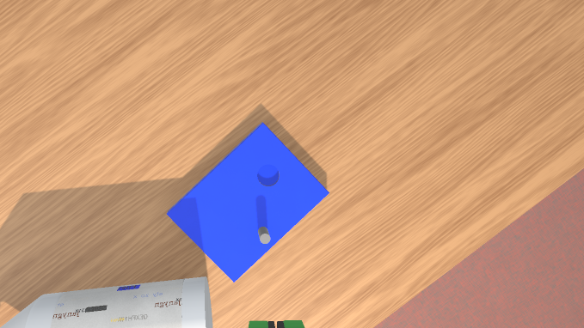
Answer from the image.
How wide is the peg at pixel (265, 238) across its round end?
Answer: around 0.8 cm
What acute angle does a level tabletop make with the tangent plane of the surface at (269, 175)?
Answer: around 0 deg
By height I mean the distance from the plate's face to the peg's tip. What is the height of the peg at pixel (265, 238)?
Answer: around 1.8 cm
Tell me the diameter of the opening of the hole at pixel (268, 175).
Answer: around 1.7 cm
